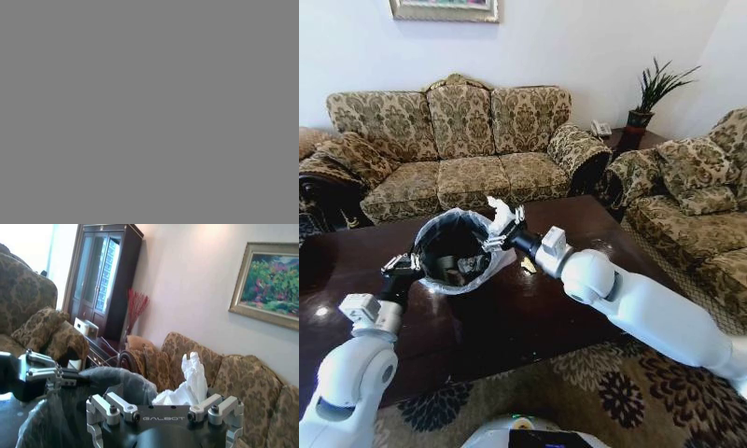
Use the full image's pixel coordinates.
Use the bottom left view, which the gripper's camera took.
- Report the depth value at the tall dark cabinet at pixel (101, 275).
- The tall dark cabinet at pixel (101, 275) sits about 291.9 cm away.
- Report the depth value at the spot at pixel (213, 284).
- The spot at pixel (213, 284) sits about 206.7 cm away.
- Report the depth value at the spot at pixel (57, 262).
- The spot at pixel (57, 262) sits about 350.7 cm away.
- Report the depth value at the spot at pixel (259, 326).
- The spot at pixel (259, 326) sits about 172.3 cm away.
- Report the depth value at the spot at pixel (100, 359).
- The spot at pixel (100, 359) sits about 200.4 cm away.
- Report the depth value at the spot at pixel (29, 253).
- The spot at pixel (29, 253) sits about 313.2 cm away.
